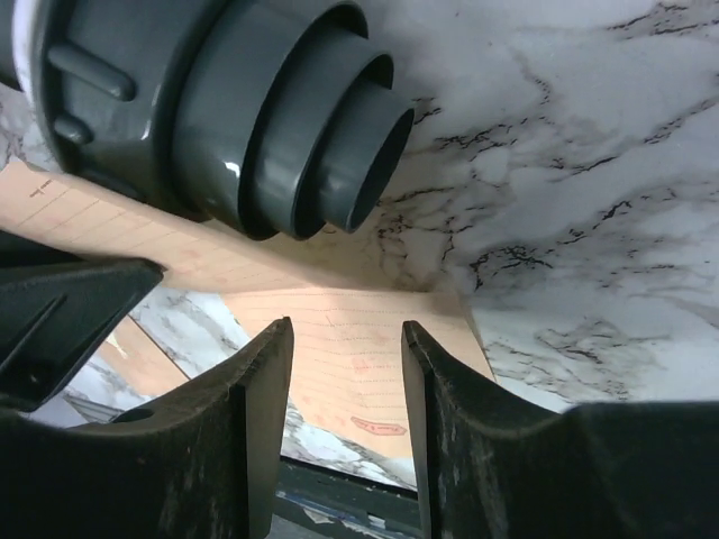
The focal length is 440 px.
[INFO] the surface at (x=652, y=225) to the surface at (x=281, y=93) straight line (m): 0.090
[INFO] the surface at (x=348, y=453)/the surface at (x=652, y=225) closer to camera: surface at (x=652, y=225)
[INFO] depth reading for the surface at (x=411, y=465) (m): 0.247
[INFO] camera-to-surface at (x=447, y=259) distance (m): 0.142
